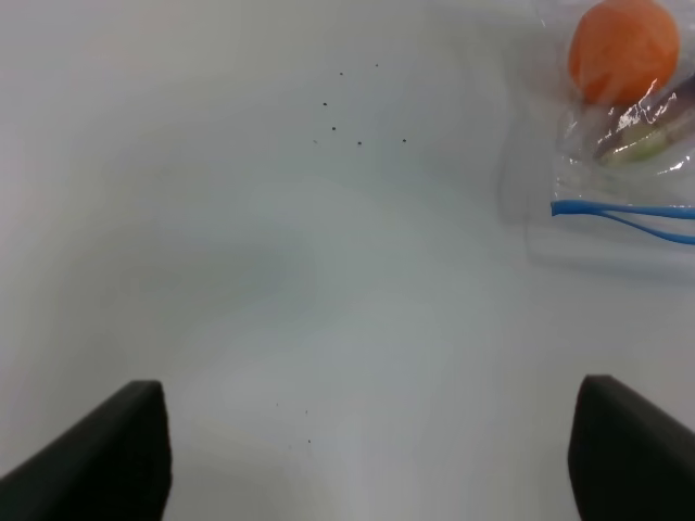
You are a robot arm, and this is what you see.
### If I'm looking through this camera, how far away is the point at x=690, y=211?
Approximately 47.3 cm.

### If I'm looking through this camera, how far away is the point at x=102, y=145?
Approximately 49.7 cm.

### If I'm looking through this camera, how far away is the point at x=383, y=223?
Approximately 46.8 cm.

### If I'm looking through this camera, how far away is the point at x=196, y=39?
Approximately 55.8 cm.

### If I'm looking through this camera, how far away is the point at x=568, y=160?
Approximately 50.5 cm.

